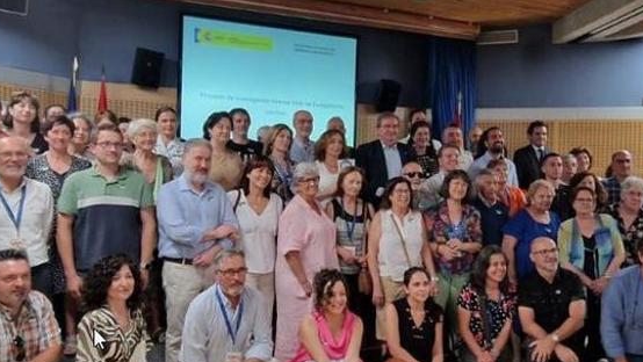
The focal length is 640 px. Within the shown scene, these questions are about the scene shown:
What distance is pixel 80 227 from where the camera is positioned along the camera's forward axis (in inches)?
162

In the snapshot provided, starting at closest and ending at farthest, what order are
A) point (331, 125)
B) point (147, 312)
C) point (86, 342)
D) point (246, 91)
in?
point (86, 342) → point (147, 312) → point (331, 125) → point (246, 91)

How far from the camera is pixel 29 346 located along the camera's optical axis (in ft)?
11.0

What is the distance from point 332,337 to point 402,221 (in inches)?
42.5

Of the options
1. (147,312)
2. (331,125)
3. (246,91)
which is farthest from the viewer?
(246,91)

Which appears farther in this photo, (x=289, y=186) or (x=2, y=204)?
(x=289, y=186)

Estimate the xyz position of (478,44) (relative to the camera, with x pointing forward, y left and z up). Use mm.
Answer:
(9388, -2354, 2015)

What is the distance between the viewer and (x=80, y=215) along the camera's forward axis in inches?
162

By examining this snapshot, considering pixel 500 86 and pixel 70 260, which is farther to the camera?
pixel 500 86

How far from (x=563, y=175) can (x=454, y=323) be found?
2364mm

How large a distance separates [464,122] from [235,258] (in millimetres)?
6247

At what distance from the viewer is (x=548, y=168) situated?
5320 mm

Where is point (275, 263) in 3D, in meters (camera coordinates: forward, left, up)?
(4.42, 0.30, -0.57)

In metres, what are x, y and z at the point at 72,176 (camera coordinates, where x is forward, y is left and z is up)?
(4.15, 1.51, 0.02)

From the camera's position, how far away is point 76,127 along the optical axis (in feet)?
14.9

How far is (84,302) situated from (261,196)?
128 cm

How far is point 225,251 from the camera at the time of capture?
3.98 m

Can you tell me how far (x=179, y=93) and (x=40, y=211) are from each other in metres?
4.35

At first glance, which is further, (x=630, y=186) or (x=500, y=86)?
(x=500, y=86)

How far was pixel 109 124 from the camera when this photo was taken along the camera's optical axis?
164 inches

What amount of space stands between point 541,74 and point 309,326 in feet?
22.4

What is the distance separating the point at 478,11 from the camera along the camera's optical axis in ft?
27.5

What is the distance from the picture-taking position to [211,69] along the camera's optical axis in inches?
320
